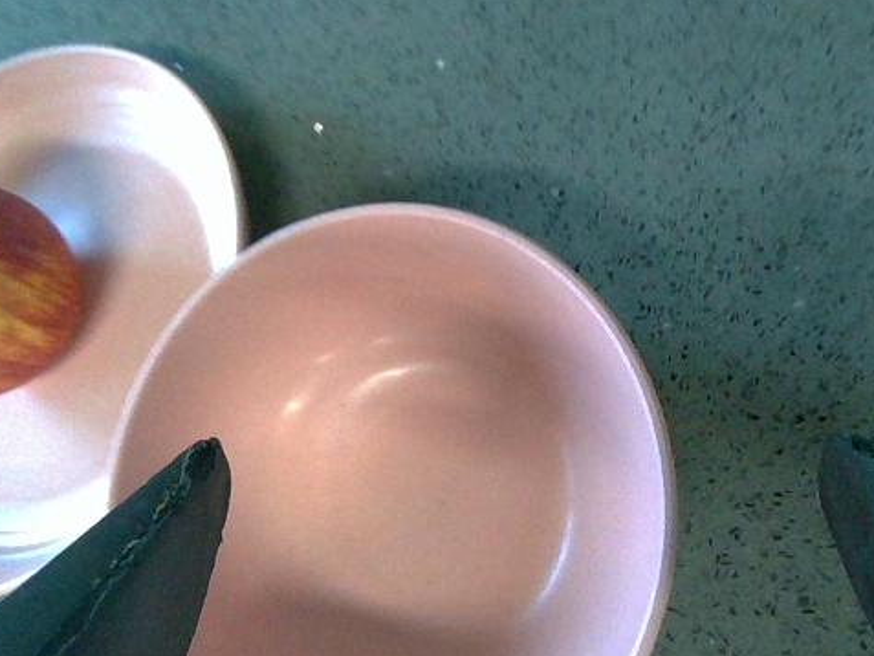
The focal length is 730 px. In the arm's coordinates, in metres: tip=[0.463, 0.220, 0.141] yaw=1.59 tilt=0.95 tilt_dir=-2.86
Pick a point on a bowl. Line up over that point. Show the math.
Bowl: at (435, 415)
Where the gripper would land: (596, 511)
Error right in the picture ≈ -0.045 m
Error up in the picture ≈ 0.028 m
Picture right, in the arm's axes = (cos(yaw), sin(yaw)) = (cos(1.59), sin(1.59)) = (-0.019, 1.000)
Picture up, in the arm's axes = (-sin(yaw), cos(yaw)) = (-1.000, -0.019)
Move = error right × picture right + error up × picture up = -0.045 × (-0.019, 1.000) + 0.028 × (-1.000, -0.019) = (-0.027, -0.046) m
Goal = tip + move = (0.463, 0.220) + (-0.027, -0.046) = (0.436, 0.174) m
Length of the move = √((-0.027)² + (-0.046)²) = 0.053 m
Lined up before moving (within 0.02 m)? 0.053 ≥ 0.02, so no
